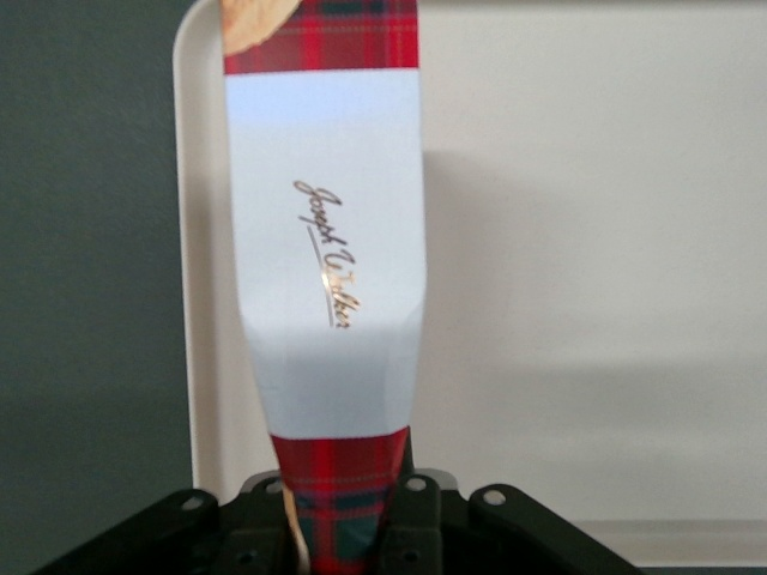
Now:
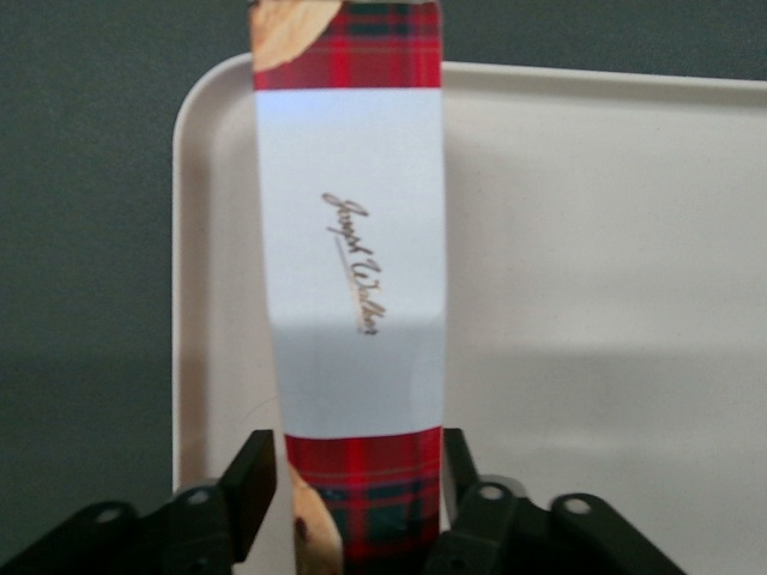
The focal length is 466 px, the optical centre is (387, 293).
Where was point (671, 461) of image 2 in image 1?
[612, 326]
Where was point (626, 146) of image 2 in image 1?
[549, 54]
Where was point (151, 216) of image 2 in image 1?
[160, 138]
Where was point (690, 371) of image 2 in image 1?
[622, 245]
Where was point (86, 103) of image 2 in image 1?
[104, 48]
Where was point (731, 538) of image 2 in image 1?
[668, 391]
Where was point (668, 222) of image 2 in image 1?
[590, 116]
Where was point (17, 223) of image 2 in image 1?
[53, 151]
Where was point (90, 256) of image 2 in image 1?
[113, 175]
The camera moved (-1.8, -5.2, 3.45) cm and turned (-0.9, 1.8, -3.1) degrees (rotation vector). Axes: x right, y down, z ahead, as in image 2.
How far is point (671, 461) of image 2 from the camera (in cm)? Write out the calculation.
Same point in image 1: (612, 326)
Lens distortion: small
Without the rotation = (612, 326) rotated by (0.9, -1.8, 3.1) degrees = (592, 330)
Parallax in y = 330 - 461 = -131 px
Pixels from centre = 330 - 293 = 37 px
Depth = (focal length * move down - pixels from centre * move ahead) / parallax = (466 * (-5.2) - 37 * 3.45) / (-131) = (-2423.2 - 127.65) / (-131) = -2550.85 / (-131) = 19.5 cm
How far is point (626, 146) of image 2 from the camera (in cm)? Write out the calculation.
Same point in image 1: (549, 54)
Lens distortion: small
Without the rotation = (549, 54) rotated by (0.9, -1.8, 3.1) degrees = (547, 56)
Parallax in y = 56 - 146 = -90 px
Pixels from centre = 56 - 293 = -237 px
Depth = (focal length * move down - pixels from centre * move ahead) / parallax = (466 * (-5.2) - (-237) * 3.45) / (-90) = (-2423.2 - (-817.65)) / (-90) = -1605.55 / (-90) = 17.8 cm
